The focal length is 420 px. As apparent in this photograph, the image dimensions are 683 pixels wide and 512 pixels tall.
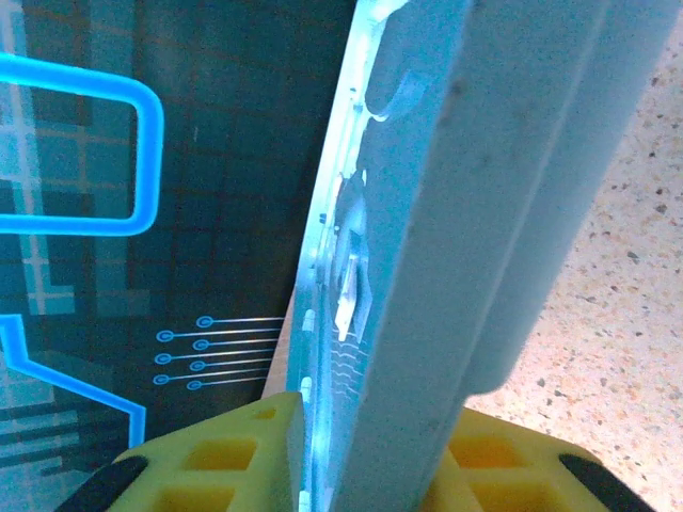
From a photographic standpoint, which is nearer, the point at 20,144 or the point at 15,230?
the point at 20,144

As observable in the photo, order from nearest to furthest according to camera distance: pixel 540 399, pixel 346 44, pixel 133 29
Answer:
pixel 540 399, pixel 133 29, pixel 346 44

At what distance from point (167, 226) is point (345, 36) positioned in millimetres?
216

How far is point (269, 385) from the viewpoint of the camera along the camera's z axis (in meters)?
0.529

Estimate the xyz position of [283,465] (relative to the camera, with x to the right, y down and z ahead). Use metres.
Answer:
(-0.010, 0.035, 0.071)

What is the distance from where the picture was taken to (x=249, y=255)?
0.417 meters

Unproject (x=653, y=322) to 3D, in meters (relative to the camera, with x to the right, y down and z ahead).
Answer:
(0.117, 0.024, 0.156)

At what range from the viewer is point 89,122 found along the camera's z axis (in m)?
0.291

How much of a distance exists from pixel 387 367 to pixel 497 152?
2.8 cm

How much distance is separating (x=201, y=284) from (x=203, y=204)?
0.304 ft

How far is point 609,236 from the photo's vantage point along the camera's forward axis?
6.67 inches

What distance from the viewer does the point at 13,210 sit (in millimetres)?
307

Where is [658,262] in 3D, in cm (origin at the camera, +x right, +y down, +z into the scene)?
(11.8, 0.1, 15.4)

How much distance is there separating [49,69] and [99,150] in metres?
0.058

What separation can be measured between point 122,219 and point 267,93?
0.518ft

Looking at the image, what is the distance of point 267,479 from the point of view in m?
0.060

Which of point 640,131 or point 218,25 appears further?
point 218,25

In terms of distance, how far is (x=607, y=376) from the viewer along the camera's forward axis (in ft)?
0.559

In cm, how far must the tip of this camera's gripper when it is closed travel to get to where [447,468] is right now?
3.6

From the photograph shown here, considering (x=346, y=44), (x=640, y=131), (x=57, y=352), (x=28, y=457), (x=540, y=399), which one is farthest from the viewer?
(x=28, y=457)

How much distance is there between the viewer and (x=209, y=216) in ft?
1.225

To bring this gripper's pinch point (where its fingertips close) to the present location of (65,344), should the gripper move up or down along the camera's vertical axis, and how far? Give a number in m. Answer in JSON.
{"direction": "down", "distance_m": 0.046}

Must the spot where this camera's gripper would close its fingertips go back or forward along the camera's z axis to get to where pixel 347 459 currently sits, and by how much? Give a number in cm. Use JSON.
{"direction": "back", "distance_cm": 3.8}

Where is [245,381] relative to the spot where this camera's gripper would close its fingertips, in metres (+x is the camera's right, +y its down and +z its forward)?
(-0.128, 0.123, 0.450)

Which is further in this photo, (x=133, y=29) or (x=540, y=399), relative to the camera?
(x=133, y=29)

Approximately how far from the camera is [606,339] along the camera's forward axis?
0.171 metres
